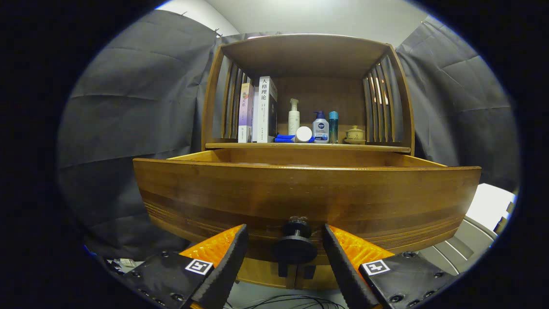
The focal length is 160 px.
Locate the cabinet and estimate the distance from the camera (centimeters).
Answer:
(310, 61), 51.2 centimeters

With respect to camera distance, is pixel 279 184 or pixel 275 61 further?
pixel 275 61

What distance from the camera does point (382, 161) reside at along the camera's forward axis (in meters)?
0.326

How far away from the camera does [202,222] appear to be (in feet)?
0.556

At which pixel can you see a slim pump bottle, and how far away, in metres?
(293, 116), 0.580 metres

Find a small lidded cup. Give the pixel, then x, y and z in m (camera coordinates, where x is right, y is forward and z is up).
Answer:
[355,134], at (0.301, 0.541, 0.092)

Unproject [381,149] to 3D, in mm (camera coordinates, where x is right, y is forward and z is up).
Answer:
(245, 306, 17)

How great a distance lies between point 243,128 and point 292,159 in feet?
0.757

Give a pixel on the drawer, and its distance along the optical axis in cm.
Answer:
(307,193), 13.3 cm

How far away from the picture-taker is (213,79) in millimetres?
391

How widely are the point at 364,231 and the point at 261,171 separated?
12.8cm

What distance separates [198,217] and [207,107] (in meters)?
0.340

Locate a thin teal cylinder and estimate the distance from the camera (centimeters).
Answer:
[333, 127], 55.9 centimeters

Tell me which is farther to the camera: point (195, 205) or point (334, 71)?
point (334, 71)

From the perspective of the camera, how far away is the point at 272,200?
0.464ft

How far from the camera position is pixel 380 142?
1.551 feet

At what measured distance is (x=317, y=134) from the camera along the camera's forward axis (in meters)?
0.561

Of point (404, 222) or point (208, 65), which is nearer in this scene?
point (404, 222)

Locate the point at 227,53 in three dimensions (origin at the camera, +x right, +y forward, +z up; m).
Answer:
(-0.178, 0.436, 0.413)

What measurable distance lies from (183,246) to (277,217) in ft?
3.419

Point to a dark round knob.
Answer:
(295, 246)

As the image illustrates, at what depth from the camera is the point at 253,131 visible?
21.27 inches

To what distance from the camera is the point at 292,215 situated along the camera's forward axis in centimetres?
14.0
